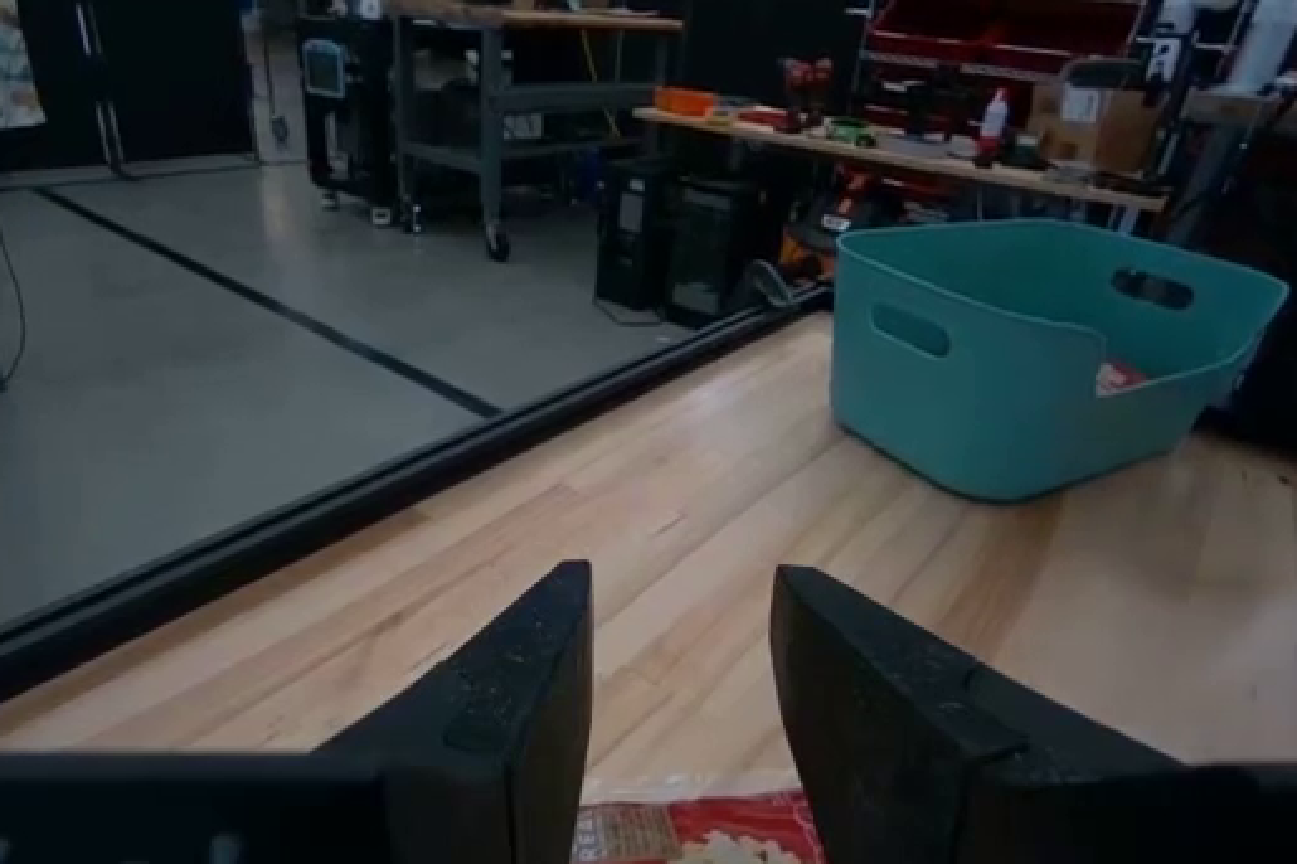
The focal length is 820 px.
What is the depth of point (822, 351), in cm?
68.1
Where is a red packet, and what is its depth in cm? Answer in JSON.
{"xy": [726, 847], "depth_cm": 25.2}
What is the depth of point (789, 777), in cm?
29.6
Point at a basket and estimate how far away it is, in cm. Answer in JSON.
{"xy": [1006, 379], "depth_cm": 43.5}
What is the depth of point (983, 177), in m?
2.285
